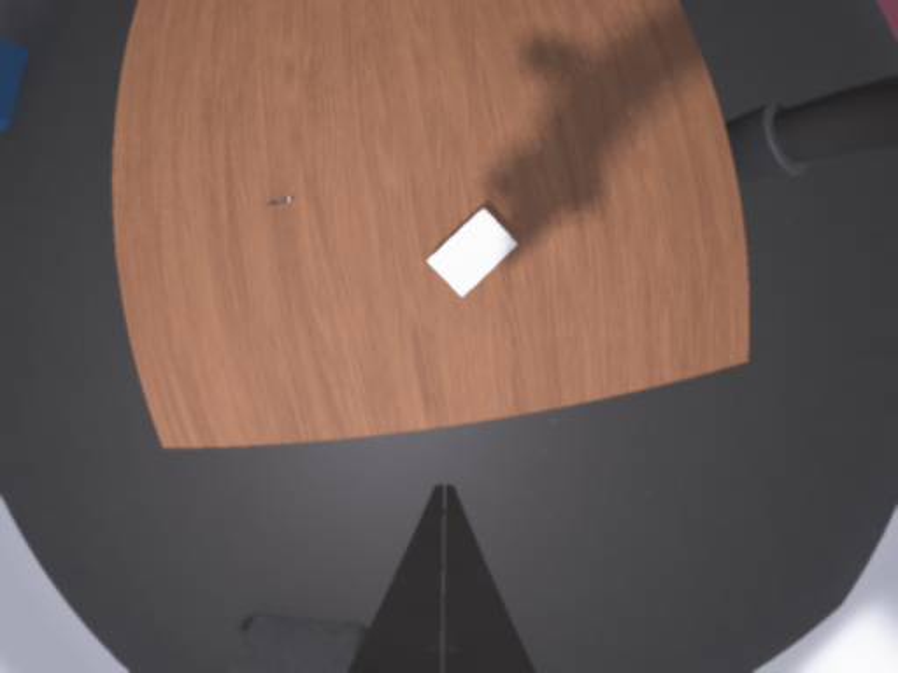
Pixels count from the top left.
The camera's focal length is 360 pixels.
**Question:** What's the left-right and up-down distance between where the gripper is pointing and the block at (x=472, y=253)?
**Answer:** right 2.0 cm; up 9.2 cm

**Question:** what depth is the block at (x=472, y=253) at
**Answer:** 27.0 cm

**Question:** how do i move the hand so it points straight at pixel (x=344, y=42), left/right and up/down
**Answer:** left 9.4 cm; up 29.9 cm

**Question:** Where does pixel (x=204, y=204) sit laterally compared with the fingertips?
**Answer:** left 23.1 cm

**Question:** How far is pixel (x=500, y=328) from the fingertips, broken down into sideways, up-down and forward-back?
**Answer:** right 4.5 cm; up 3.0 cm; forward 17.2 cm

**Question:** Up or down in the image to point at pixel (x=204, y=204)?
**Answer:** up

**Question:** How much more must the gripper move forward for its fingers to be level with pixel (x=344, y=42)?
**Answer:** 18.3 cm

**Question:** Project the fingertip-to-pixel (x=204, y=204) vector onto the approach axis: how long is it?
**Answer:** 17.7 cm

